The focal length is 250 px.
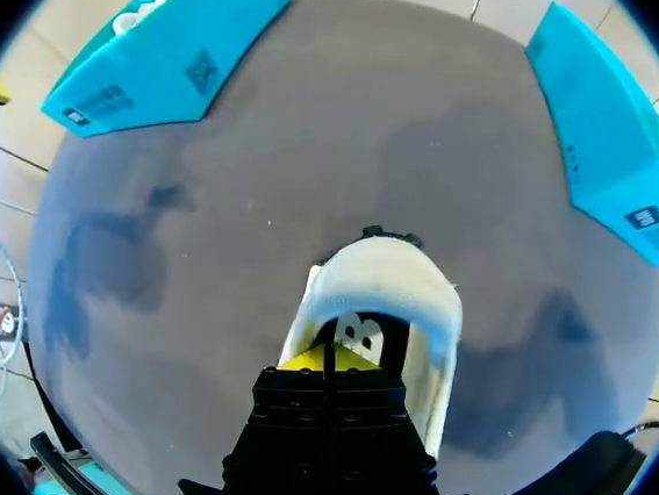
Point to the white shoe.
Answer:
(389, 278)

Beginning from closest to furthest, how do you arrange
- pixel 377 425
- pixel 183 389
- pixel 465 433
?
pixel 377 425 < pixel 465 433 < pixel 183 389

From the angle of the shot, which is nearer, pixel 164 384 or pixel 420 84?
pixel 164 384

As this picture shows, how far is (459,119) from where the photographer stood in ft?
0.619

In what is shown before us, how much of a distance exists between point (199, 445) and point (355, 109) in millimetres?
362

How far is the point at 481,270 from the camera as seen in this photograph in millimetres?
166

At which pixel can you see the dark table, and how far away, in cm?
[291, 144], 19.6 cm

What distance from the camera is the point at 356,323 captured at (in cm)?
12.7

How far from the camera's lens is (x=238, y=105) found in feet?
0.690

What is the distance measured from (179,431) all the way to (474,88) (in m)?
0.486

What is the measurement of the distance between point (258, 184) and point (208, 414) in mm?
212

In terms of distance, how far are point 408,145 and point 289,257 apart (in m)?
0.134

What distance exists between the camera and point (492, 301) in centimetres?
16.1

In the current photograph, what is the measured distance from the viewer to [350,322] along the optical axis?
127 millimetres

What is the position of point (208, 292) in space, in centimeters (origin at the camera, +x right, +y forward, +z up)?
(-9.9, 18.1, -3.6)

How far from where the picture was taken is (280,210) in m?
0.187

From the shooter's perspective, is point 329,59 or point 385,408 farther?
point 329,59

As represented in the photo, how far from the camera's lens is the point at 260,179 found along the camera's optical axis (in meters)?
0.193

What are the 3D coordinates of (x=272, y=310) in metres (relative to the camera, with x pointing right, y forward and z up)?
(-0.042, 0.175, -0.047)
